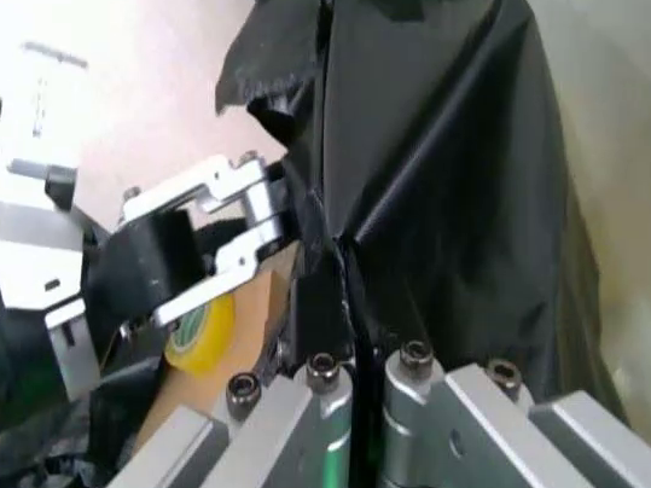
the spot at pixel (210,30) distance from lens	466 mm
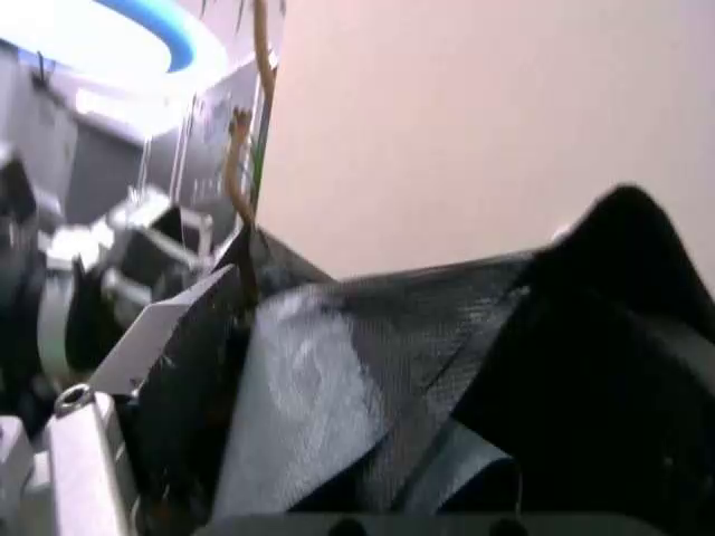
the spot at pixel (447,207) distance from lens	454 mm
